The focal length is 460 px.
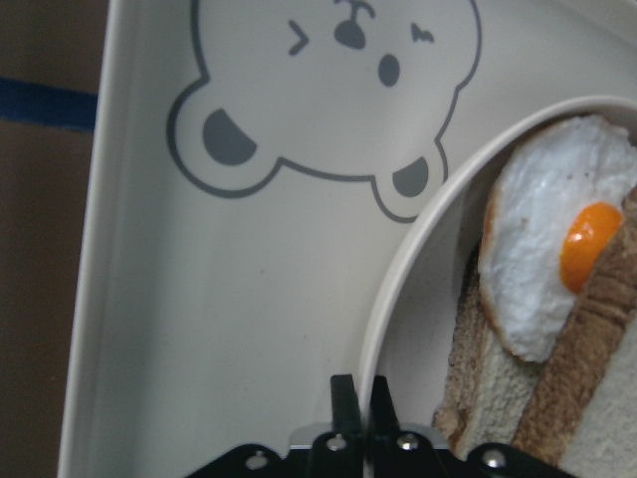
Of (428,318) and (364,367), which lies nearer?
(364,367)

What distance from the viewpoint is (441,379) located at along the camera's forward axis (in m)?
0.17

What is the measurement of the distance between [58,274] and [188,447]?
7.0cm

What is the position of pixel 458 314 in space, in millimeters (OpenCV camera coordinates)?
(50, 28, 168)

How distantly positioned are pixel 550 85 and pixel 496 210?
9.4 centimetres

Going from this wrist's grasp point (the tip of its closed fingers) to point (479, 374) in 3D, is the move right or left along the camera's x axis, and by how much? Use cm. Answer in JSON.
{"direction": "right", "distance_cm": 4.3}

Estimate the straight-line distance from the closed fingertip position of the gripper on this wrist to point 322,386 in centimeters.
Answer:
1.7

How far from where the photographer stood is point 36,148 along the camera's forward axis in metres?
0.12

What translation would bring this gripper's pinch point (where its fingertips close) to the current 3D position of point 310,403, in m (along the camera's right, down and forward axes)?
(-0.017, 0.003, 0.011)

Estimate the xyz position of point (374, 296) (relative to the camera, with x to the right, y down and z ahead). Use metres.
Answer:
(0.020, 0.022, 0.178)

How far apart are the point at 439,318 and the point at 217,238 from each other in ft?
0.28

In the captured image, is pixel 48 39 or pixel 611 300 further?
pixel 611 300

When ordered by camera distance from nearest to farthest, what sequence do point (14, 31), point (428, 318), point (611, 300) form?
1. point (14, 31)
2. point (611, 300)
3. point (428, 318)

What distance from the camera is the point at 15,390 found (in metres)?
0.13

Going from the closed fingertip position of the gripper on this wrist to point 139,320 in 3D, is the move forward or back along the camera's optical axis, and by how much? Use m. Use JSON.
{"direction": "back", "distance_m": 0.023}

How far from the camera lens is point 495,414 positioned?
0.538ft

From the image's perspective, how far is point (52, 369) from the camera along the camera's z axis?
13.0cm

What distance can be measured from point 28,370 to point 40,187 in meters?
0.05

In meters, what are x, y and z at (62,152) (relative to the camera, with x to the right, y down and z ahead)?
(-0.070, -0.023, 0.124)

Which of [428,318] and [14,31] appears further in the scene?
[428,318]

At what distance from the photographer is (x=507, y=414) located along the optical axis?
0.17 m

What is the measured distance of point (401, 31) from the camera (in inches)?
6.47

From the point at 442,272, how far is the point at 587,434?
2.83 inches

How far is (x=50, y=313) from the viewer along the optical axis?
127 millimetres

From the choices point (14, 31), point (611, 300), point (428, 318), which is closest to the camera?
point (14, 31)

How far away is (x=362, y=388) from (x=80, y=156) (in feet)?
0.35

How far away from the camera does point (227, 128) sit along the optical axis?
0.14 m
